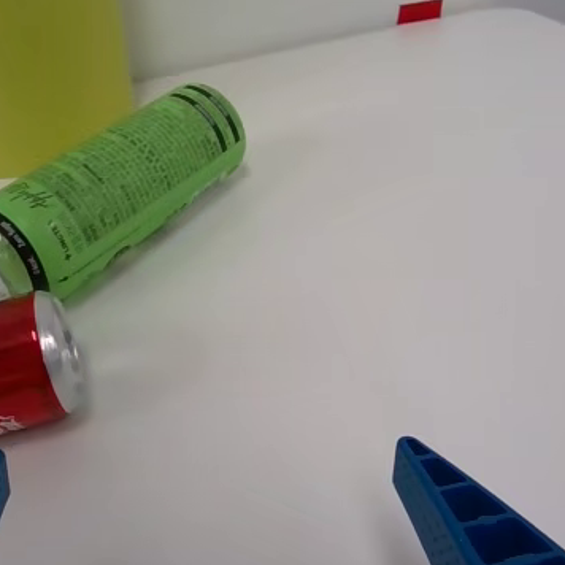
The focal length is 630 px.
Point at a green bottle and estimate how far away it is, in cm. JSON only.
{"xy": [62, 224], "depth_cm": 29.8}
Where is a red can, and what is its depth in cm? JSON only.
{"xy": [26, 362], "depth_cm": 22.6}
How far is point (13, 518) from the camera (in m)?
0.23
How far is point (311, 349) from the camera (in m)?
0.27
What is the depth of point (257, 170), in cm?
41.5
